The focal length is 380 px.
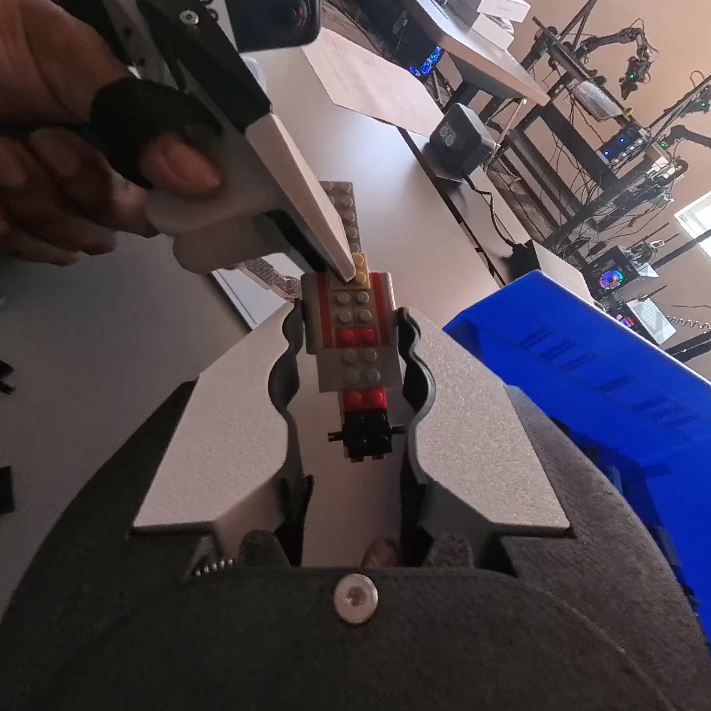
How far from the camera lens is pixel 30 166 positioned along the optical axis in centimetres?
13.5

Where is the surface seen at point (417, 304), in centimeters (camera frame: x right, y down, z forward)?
(5.5, -4.6, 32.3)

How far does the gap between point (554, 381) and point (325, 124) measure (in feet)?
1.125

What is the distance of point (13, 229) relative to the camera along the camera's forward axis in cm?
14.4

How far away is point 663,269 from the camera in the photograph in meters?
3.003

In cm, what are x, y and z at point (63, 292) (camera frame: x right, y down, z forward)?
(-13.8, -3.1, 17.7)

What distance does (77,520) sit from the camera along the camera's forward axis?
2.52 inches

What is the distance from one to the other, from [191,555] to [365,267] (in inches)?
4.66

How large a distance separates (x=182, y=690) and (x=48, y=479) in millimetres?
139

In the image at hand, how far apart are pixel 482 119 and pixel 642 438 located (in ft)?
10.577

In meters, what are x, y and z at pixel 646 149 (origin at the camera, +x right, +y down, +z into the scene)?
(1.691, -1.206, 2.117)

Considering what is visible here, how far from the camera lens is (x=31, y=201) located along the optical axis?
0.451 feet

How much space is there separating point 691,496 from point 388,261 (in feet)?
1.123

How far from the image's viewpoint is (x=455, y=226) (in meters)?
0.439

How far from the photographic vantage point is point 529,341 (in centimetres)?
26.9

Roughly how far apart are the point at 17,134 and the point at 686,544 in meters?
0.515

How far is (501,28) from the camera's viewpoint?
131.2cm

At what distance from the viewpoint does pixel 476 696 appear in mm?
44
